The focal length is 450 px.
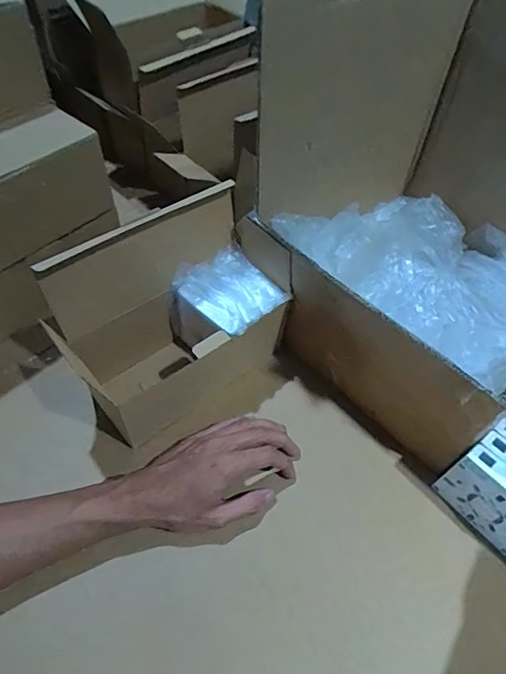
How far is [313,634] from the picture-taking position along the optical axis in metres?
0.385

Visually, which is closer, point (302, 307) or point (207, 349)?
point (207, 349)

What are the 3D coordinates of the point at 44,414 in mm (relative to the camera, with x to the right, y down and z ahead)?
(-229, 85, 491)

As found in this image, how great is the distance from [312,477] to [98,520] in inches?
8.22

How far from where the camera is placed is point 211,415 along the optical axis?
501mm

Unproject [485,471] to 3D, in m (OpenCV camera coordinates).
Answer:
(0.203, 0.117, 0.392)

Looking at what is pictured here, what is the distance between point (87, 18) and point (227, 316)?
1.455 ft

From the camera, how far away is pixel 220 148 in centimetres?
79.9

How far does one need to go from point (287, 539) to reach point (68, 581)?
199 mm

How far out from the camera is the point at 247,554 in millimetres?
420

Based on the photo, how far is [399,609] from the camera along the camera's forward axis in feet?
1.278

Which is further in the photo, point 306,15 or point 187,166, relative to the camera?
point 187,166

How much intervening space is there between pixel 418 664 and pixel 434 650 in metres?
0.018

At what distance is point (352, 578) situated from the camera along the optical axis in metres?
0.406

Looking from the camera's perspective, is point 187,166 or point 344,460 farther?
point 187,166

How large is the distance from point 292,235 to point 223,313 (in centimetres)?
12.4

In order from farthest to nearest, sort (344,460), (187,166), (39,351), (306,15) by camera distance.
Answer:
(187,166), (39,351), (344,460), (306,15)

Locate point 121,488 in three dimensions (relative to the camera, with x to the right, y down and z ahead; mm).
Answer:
(-119, 137, 404)

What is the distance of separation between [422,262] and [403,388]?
158mm

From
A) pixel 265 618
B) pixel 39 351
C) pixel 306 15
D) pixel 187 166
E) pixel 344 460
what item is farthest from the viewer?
pixel 187 166

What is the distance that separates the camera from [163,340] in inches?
20.82

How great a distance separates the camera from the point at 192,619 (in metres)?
0.394

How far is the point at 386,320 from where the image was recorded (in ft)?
1.317
